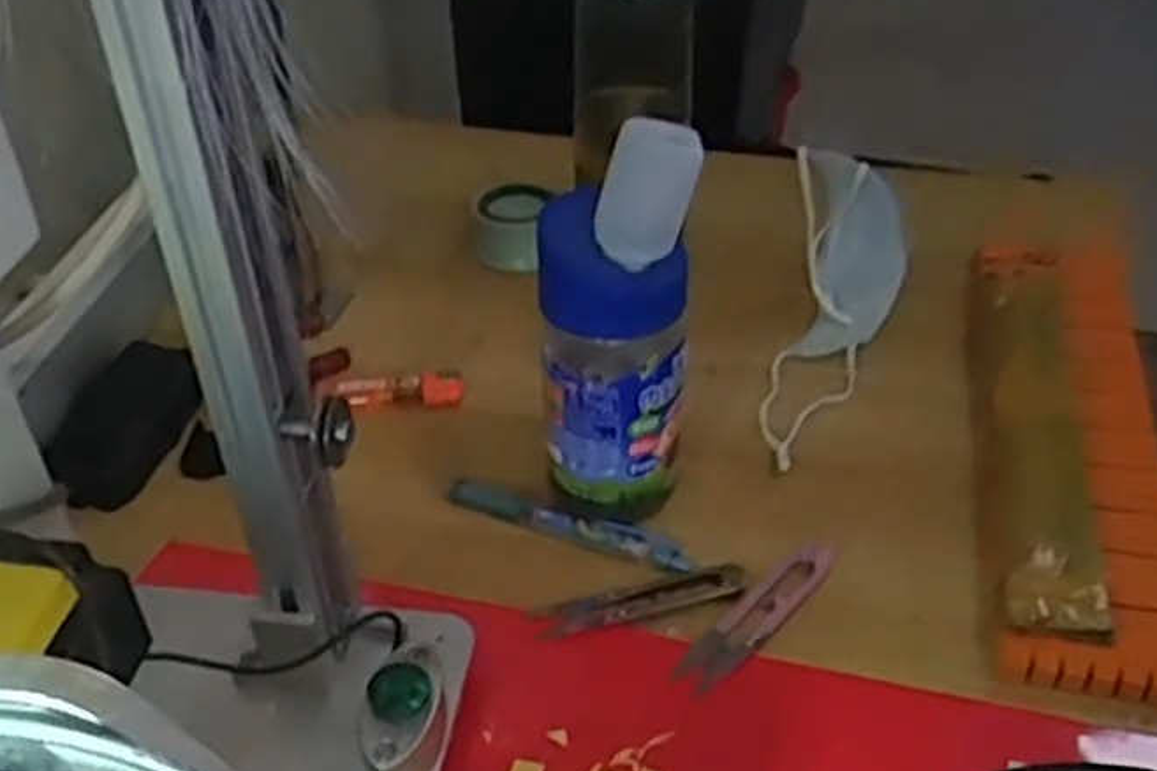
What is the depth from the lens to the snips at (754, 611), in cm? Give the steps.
Opposite edges: (695, 679), (830, 549)
True size across the view ≈ 8.3 cm
Size in the image = sqrt((830 - 695)^2 + (679 - 549)^2) = 187 px
Focal length ≈ 1170 px
Distance from the camera = focal length * true size / size in the image = 1170 * 8.3 / 187 = 51.9 cm
